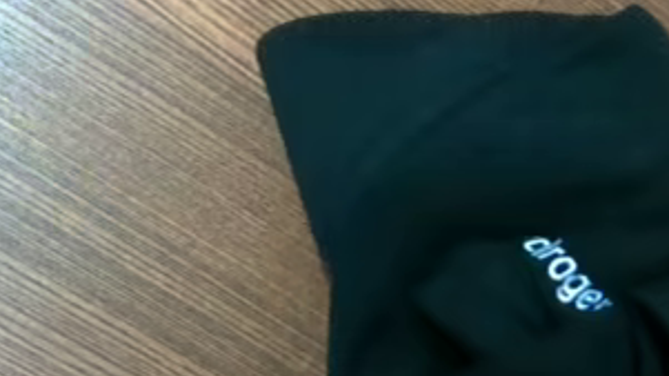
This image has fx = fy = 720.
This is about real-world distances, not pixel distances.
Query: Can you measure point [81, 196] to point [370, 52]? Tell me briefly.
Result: The distance from point [81, 196] to point [370, 52] is 4.0 inches.
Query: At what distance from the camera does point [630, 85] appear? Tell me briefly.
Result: The depth of point [630, 85] is 9.2 inches.
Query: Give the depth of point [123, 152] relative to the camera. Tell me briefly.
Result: The range from the camera to point [123, 152] is 8.8 inches.
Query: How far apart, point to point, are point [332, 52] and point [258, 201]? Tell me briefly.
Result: The distance separating point [332, 52] and point [258, 201] is roughly 2.1 inches.
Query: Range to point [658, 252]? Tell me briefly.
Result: Looking through the camera, point [658, 252] is about 9.2 inches away.
